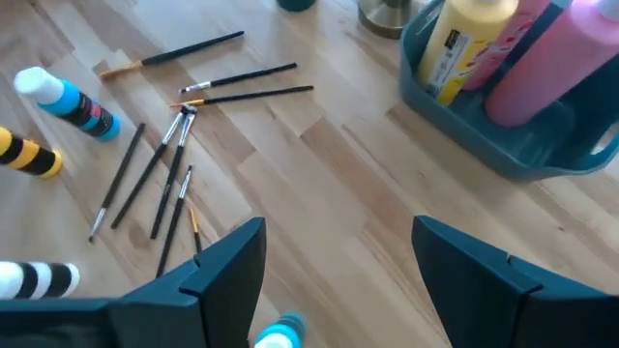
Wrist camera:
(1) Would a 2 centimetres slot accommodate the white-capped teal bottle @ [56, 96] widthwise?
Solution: No
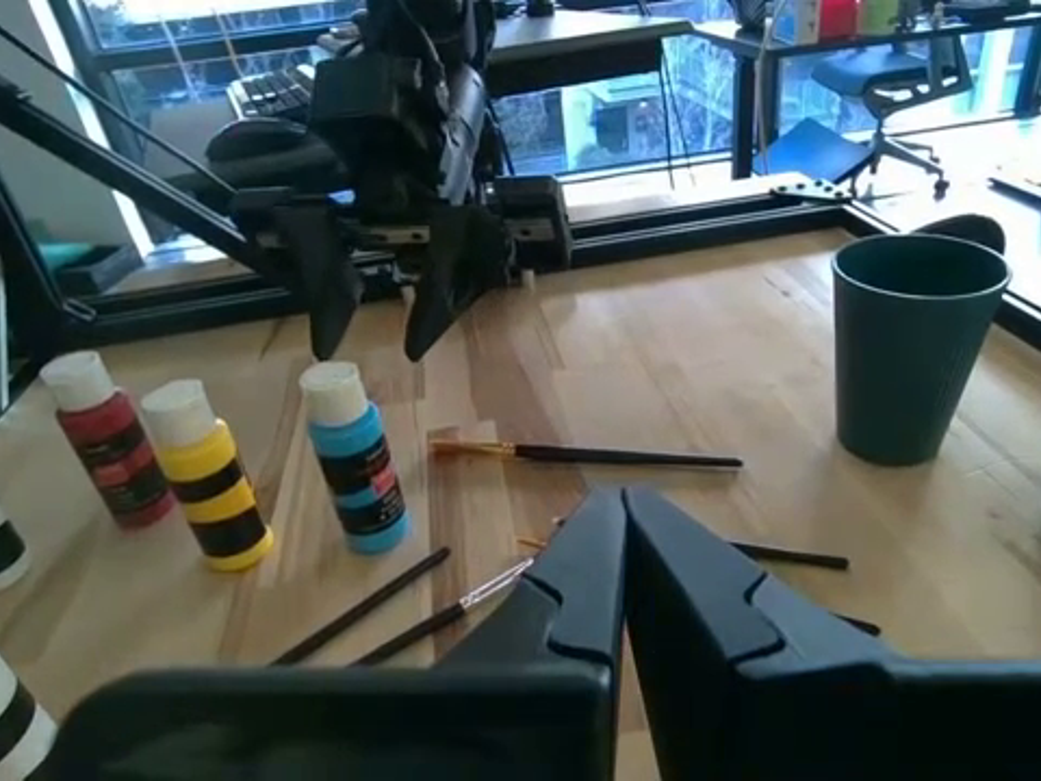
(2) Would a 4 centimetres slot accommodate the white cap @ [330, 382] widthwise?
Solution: Yes
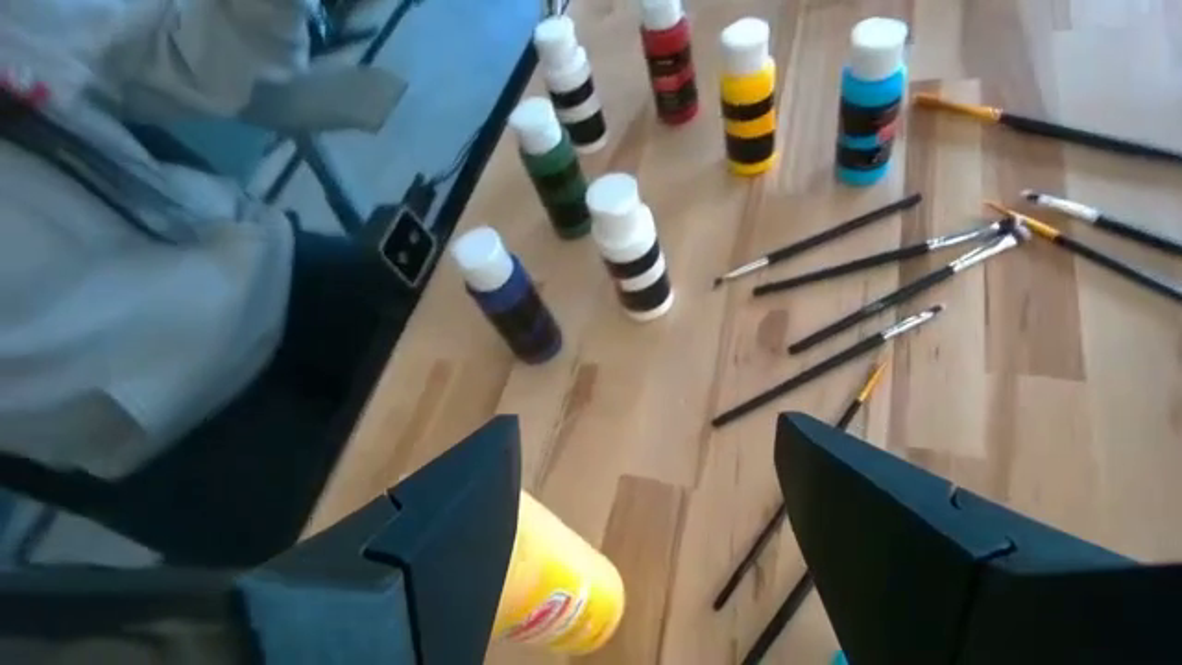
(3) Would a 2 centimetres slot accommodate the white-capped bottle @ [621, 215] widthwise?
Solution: No
